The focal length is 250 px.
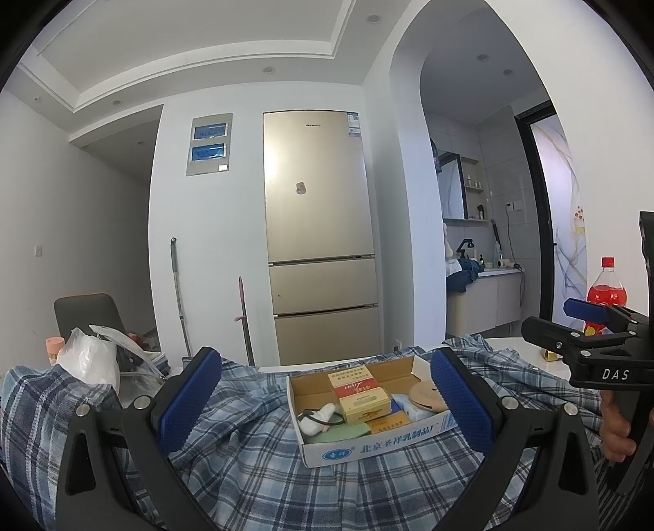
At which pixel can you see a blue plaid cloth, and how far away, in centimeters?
[254, 462], 22.6 centimeters

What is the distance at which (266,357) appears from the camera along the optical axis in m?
1.662

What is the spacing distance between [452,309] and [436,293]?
21.0 cm

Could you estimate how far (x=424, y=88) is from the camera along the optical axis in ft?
4.913

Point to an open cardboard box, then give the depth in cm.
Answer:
[380,443], 23.0 cm

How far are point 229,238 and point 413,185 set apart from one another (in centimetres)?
121.5

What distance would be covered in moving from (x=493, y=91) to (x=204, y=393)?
2.474 meters

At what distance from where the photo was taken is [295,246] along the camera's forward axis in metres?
1.172

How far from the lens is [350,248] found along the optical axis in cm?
122.2

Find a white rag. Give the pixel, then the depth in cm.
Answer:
(321,415), 26.4 cm

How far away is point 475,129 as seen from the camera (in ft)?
6.237

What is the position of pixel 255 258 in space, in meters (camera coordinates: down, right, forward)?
(-0.115, -0.476, 1.631)

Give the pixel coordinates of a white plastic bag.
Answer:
(88, 360)

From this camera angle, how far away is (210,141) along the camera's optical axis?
1.519 meters

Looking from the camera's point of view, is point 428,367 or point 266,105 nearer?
point 428,367

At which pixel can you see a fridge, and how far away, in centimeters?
[319,270], 119.6 centimeters

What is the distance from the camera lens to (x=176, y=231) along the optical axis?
1519mm

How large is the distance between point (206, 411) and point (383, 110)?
1.856 meters

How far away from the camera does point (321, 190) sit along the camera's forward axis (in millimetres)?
1183

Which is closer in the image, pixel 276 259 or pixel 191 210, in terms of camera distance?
pixel 276 259

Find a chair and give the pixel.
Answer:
(88,315)

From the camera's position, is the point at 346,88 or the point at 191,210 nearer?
the point at 191,210

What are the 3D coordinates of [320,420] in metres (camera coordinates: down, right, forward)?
(0.163, -0.008, 0.249)
